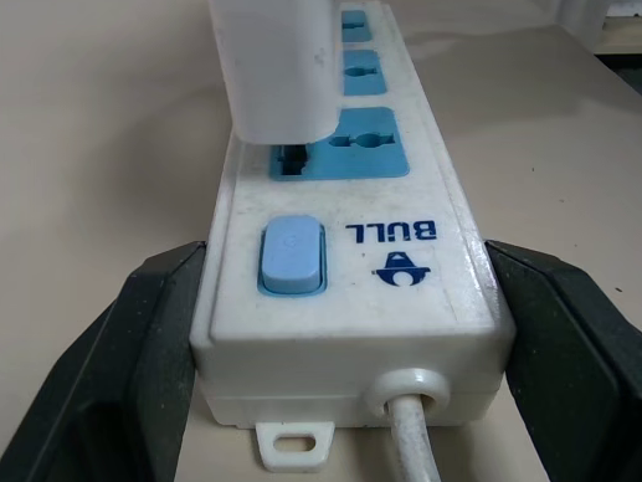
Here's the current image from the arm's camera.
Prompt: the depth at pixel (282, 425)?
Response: I'd estimate 4.1in.

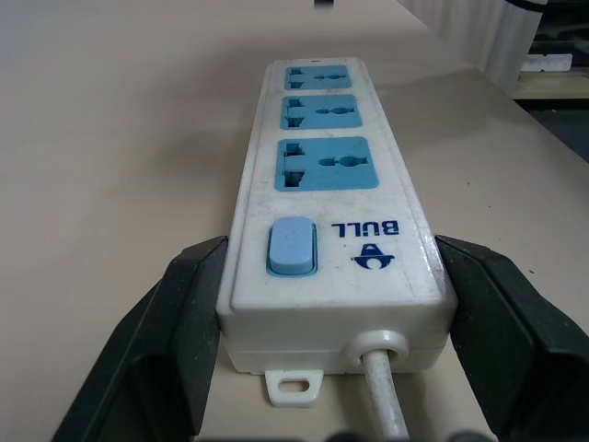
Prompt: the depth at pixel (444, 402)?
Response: I'd estimate 3.9in.

